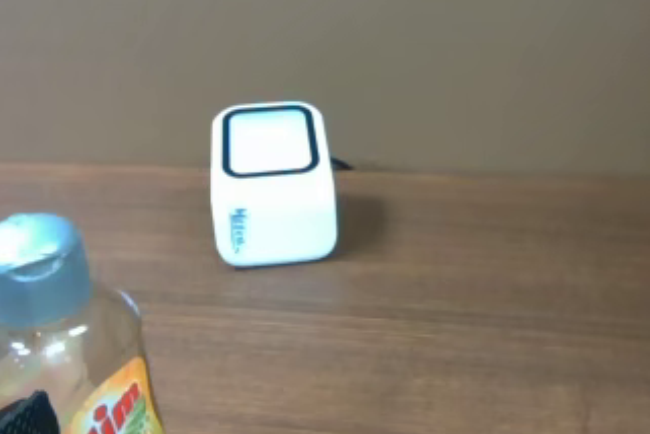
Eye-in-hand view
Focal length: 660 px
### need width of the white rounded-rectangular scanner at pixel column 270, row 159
~3.5in

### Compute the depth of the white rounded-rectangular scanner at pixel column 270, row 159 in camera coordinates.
~19.7in

